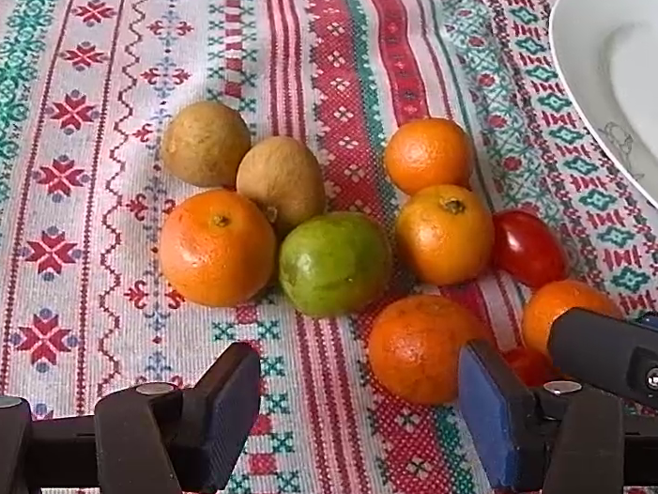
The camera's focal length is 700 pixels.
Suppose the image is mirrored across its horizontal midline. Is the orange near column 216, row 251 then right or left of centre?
left

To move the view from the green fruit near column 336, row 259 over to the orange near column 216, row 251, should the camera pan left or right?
left

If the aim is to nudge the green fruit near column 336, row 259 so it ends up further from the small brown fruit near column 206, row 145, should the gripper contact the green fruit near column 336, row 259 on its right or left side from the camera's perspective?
left

